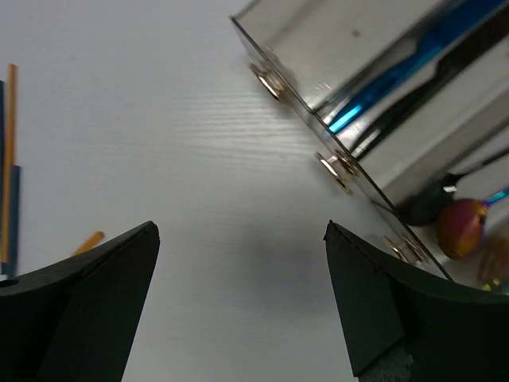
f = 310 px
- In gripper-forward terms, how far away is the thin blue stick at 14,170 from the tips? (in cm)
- approx. 12.0 centimeters
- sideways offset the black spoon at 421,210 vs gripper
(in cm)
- 13.2 centimeters right
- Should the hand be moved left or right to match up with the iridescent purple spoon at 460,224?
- right
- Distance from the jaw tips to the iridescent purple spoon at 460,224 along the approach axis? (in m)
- approx. 0.045 meters
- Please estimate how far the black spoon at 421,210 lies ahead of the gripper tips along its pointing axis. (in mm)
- approx. 58 millimeters
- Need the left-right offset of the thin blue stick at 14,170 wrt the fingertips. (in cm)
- 22.2 centimeters left
